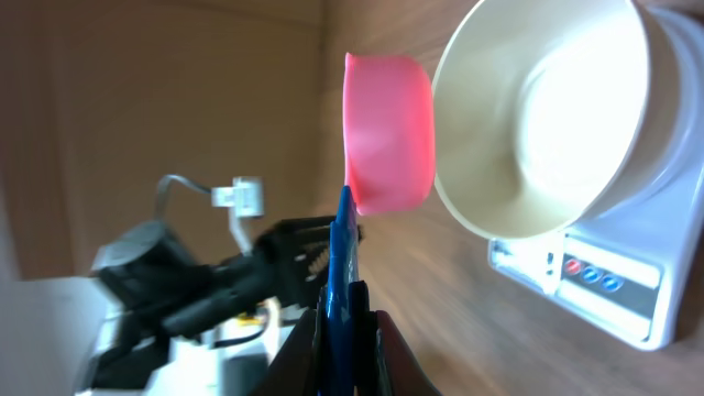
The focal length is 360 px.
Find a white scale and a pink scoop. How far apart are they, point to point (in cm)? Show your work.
White scale: at (607, 267), depth ≈ 24.8 cm
Pink scoop: at (387, 94), depth ≈ 13.8 cm
Difference across the image ≈ 18.9 cm
Depth difference = 24.8 - 13.8 = 11.0 cm
Total distance = √(difference across the image² + depth difference²) = √(18.9² + 11.0²) = 21.9 cm
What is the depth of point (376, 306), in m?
0.65
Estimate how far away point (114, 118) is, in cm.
82.0
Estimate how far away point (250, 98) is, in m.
0.91
